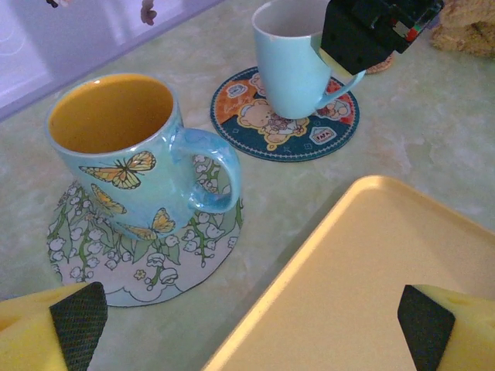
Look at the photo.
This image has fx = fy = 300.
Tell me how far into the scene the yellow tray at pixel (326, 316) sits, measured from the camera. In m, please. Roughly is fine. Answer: 0.23
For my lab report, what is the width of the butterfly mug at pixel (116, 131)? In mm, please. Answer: 84
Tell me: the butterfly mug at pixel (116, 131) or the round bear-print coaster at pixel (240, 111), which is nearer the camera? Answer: butterfly mug
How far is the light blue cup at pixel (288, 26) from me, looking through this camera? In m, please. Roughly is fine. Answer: 0.33
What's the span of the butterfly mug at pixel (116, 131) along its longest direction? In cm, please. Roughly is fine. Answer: 13
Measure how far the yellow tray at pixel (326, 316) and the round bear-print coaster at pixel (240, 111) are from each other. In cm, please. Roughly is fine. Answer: 25
